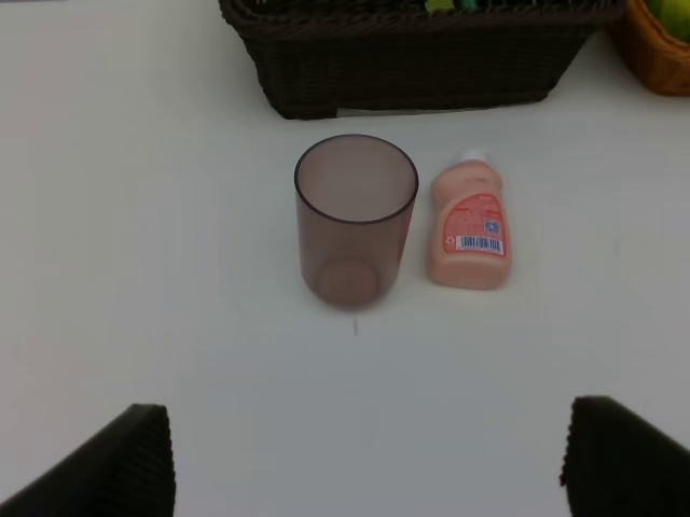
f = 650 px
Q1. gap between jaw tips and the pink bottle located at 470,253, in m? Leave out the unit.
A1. 0.303

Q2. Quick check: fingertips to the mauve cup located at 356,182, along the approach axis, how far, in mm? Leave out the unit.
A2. 262

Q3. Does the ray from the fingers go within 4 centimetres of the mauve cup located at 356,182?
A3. yes

